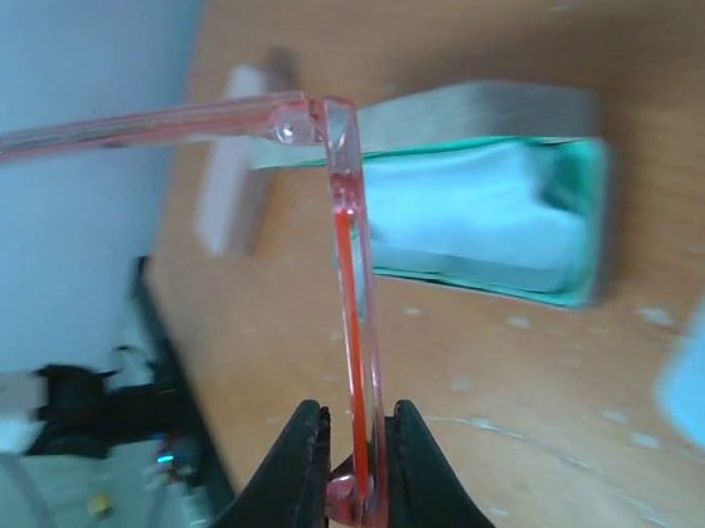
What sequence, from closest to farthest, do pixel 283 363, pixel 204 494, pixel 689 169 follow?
pixel 689 169 < pixel 283 363 < pixel 204 494

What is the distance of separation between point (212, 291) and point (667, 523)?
1.408 feet

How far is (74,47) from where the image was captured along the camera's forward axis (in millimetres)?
615

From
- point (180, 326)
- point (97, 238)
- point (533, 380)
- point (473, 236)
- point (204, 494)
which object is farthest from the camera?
point (97, 238)

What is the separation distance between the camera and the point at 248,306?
438 millimetres

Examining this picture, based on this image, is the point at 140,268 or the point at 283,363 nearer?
the point at 283,363

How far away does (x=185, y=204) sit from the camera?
23.38 inches

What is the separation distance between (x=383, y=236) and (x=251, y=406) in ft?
0.725

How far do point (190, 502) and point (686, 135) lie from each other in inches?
21.83

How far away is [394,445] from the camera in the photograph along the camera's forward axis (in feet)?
0.247

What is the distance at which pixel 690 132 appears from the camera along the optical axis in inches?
6.52

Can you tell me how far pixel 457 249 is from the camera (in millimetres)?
242

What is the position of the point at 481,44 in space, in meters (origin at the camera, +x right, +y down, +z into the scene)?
(0.064, -0.108, 0.239)

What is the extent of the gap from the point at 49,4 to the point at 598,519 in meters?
0.734

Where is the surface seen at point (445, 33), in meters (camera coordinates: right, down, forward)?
(0.050, -0.124, 0.260)

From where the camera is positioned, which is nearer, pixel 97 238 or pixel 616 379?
pixel 616 379

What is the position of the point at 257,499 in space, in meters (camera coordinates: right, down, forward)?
(-0.011, 0.028, 0.060)

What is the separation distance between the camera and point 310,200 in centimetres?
36.1

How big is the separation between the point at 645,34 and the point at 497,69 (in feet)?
0.216

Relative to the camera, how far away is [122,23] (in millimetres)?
629

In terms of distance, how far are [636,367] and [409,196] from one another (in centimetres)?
13.6

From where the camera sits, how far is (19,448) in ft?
1.515

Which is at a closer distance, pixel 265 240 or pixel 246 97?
pixel 246 97
